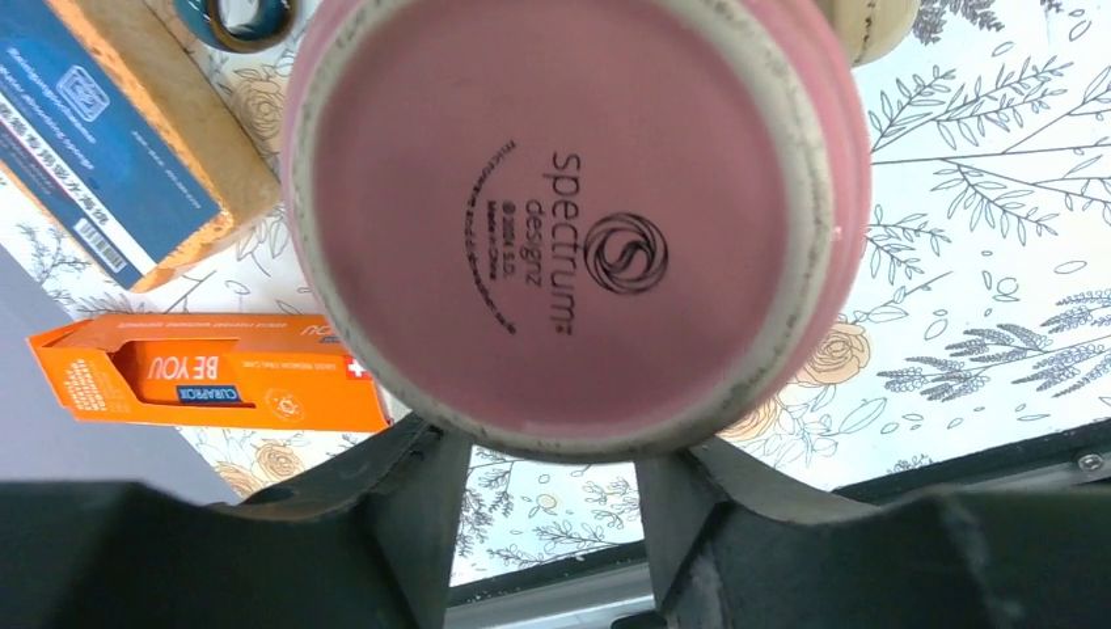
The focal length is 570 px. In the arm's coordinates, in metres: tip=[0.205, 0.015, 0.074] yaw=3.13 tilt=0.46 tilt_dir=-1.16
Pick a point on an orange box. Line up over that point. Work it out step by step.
Orange box: at (210, 374)
Spot straight below the gripper: (588, 294)
Offset right in the image ≈ -0.150 m
Offset up in the image ≈ -0.038 m
Image right, in the arm's axes = (cos(yaw), sin(yaw)) = (cos(3.13), sin(3.13)) = (-1.000, 0.012)
Image up, in the arm's axes = (-sin(yaw), cos(yaw)) = (-0.012, -1.000)
Move = offset right × image right + offset up × image up = -0.150 × (-1.000, 0.012) + (-0.038) × (-0.012, -1.000) = (0.150, 0.036) m
Target = tip + move = (0.205, 0.015) + (0.150, 0.036) = (0.355, 0.051) m
Length of the move = √(0.150² + 0.036²) = 0.154 m
Already lined up (within 0.02 m)? 0.154 ≥ 0.02, so no
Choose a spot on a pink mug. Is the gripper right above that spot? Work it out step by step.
Pink mug: at (577, 223)
Spot straight below the gripper: (588, 294)
Offset right in the image ≈ 0.015 m
Offset up in the image ≈ 0.061 m
Image right, in the arm's axes = (cos(yaw), sin(yaw)) = (cos(3.13), sin(3.13)) = (-1.000, 0.012)
Image up, in the arm's axes = (-sin(yaw), cos(yaw)) = (-0.012, -1.000)
Move = offset right × image right + offset up × image up = 0.015 × (-1.000, 0.012) + 0.061 × (-0.012, -1.000) = (-0.016, -0.061) m
Target = tip + move = (0.205, 0.015) + (-0.016, -0.061) = (0.189, -0.046) m
Length of the move = √((-0.016)² + (-0.061)²) = 0.063 m
Lined up (within 0.02 m)? 0.063 ≥ 0.02, so no
